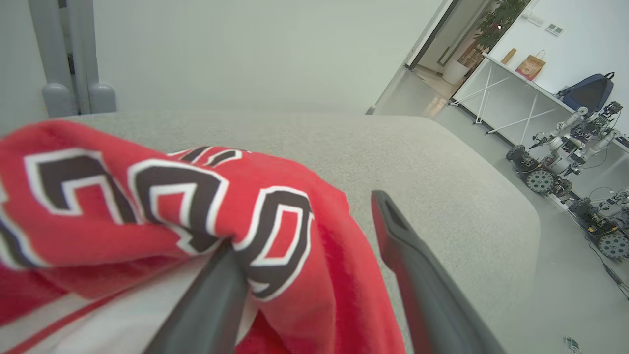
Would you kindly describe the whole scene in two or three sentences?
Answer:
In the foreground, dark gripper fingers are by a crumpled red and white cloth with black characters outlined in white, near a light grey surface with a rounded corner. In the background at the right, wheeled robots stand on a pale floor beside a white table holding a dark blue backpack and a tan bag. An open doorway and a green plant are visible near the top right.
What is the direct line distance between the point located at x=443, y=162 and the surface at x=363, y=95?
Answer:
That's roughly 56.1 centimeters.
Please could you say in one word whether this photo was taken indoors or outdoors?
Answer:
Indoors
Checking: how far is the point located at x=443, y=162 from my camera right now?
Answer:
The camera is 57.0 centimeters from the point located at x=443, y=162.
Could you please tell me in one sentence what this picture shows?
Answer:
A gripper's dark fingers are at a red and white piece of fabric with black, white-edged lettering, in front of a light grey surface, with wheeled robots in the background.
